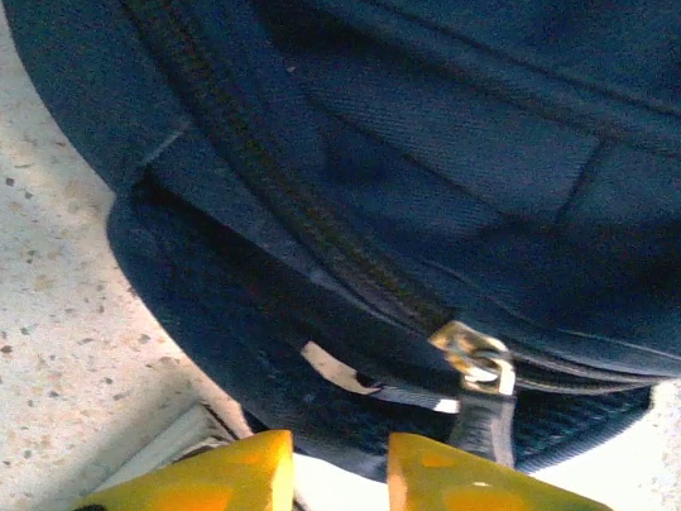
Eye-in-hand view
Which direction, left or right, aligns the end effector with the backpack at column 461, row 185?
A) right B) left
A
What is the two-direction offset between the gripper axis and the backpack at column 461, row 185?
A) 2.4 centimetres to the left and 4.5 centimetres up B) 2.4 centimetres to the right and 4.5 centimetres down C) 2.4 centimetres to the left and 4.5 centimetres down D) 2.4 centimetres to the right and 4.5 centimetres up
D
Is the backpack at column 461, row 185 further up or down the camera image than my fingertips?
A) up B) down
A
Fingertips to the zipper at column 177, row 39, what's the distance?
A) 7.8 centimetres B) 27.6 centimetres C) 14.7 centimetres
A
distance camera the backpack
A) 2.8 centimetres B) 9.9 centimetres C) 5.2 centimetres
B
